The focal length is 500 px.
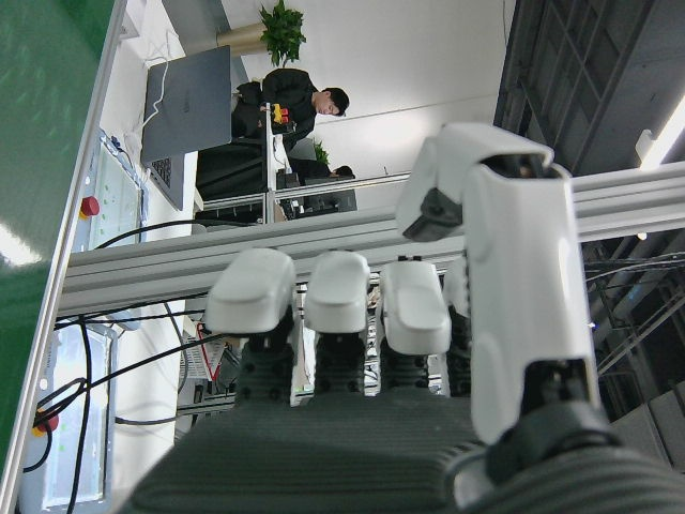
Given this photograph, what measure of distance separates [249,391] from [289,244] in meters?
0.341

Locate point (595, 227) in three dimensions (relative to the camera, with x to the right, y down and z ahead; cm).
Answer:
(24.1, -3.2, 47.6)

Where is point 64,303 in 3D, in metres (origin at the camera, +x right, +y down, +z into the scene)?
(-0.290, 0.045, 0.515)

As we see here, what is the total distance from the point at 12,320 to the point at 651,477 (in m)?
0.340

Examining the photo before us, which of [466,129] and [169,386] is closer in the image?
[466,129]

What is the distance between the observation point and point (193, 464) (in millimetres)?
97

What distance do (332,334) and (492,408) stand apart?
9.5 centimetres

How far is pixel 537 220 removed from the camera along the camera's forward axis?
10.1 cm

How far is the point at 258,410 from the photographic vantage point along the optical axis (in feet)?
0.367

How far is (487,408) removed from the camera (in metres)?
0.101

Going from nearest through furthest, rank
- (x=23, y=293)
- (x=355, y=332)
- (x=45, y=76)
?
(x=355, y=332) → (x=23, y=293) → (x=45, y=76)

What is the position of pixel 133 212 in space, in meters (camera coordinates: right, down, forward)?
(-0.388, -0.088, 0.915)

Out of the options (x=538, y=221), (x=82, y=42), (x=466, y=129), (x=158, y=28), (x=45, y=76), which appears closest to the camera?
(x=538, y=221)

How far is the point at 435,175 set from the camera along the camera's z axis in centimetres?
12.8

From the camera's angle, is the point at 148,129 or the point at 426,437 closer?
the point at 426,437

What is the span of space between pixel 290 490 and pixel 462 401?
0.058m

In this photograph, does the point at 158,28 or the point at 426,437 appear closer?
the point at 426,437

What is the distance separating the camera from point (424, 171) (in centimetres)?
13.4

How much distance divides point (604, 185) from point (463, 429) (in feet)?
1.509

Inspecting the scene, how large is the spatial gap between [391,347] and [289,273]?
4.7 centimetres

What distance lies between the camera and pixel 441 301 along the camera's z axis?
0.603 ft

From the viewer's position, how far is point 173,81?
4.133 ft

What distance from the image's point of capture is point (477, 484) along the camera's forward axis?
93 mm
